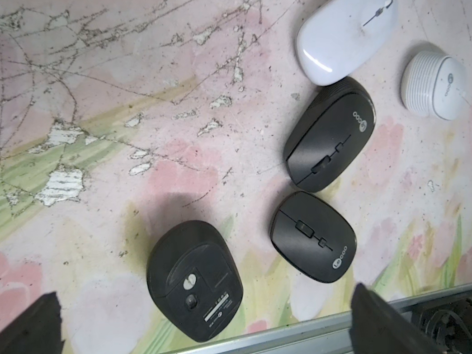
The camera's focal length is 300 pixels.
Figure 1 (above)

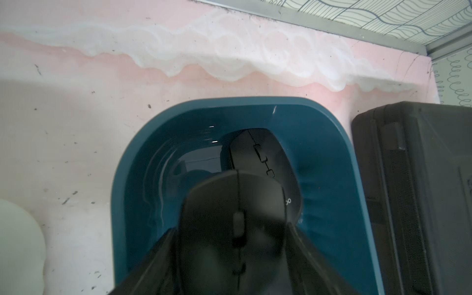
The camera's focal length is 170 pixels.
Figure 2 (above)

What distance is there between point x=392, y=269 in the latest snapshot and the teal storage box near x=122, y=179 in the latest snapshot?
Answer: Straight line: 10.7 inches.
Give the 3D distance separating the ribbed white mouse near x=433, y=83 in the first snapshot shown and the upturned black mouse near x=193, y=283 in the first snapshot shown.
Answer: I'd say 10.7 inches.
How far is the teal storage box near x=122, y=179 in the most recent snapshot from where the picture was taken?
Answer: It's 3.1 inches away.
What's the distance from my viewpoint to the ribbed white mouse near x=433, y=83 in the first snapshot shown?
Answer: Its depth is about 11.6 inches.
